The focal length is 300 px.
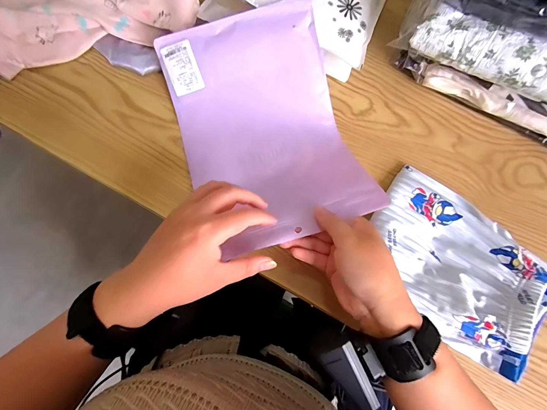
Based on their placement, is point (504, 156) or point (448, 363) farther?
point (504, 156)

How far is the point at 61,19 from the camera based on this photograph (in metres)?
0.405

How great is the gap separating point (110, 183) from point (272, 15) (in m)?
0.295

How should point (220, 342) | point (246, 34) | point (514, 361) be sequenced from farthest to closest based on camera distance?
point (220, 342)
point (246, 34)
point (514, 361)

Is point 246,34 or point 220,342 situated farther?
point 220,342

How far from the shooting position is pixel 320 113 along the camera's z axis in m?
0.396

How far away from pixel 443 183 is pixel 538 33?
0.175 metres

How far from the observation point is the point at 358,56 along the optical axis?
38.9 cm

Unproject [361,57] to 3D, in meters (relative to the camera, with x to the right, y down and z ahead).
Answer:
(0.115, -0.195, 0.391)

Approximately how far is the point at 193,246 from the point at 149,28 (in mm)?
353

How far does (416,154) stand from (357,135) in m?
0.081

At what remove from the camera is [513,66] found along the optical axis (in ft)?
1.036

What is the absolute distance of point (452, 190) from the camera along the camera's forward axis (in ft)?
1.249

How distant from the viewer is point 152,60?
404 mm

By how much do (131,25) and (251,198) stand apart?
0.331 metres

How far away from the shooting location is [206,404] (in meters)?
0.209

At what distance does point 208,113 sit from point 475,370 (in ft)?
1.429

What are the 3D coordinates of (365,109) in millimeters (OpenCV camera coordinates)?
(128, -134, 415)

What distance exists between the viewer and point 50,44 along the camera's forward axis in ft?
1.335

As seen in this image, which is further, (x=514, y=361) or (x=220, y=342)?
(x=220, y=342)

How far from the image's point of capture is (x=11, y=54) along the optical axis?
38.6cm

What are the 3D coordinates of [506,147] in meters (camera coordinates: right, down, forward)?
(0.312, -0.077, 0.403)

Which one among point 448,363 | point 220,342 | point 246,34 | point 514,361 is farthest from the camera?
point 220,342
